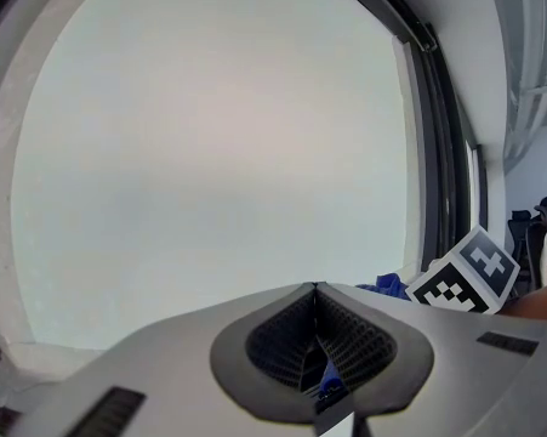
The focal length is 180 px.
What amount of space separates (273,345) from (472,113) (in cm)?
160.6

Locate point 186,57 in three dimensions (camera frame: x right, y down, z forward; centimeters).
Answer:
(-10.5, -16.7, 15.1)

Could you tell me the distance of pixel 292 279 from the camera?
240mm

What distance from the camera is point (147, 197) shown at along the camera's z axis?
160 mm

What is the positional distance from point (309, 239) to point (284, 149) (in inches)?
4.87

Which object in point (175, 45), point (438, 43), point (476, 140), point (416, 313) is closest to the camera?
point (416, 313)

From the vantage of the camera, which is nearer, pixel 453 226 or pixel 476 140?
pixel 453 226

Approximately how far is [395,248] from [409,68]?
0.562 meters

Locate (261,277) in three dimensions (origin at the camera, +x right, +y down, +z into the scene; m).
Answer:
(-0.015, 0.070, 0.220)

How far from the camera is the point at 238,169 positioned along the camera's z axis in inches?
7.68

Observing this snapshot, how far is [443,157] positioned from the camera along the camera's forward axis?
32.9cm

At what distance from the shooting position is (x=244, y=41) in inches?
6.83

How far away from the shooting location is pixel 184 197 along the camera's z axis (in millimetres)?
175

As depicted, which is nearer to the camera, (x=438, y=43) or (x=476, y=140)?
(x=438, y=43)

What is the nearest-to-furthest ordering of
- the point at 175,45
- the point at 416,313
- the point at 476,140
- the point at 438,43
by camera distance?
the point at 416,313 < the point at 175,45 < the point at 438,43 < the point at 476,140

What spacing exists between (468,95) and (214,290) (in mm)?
1396

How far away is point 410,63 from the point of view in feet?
1.140

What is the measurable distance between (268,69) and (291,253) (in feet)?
0.790

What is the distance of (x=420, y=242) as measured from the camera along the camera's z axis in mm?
396

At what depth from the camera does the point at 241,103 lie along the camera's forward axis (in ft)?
0.612

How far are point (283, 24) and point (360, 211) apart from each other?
0.334 m

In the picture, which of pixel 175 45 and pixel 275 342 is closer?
pixel 275 342

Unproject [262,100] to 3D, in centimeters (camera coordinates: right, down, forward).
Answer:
(-1.8, -14.1, 19.6)
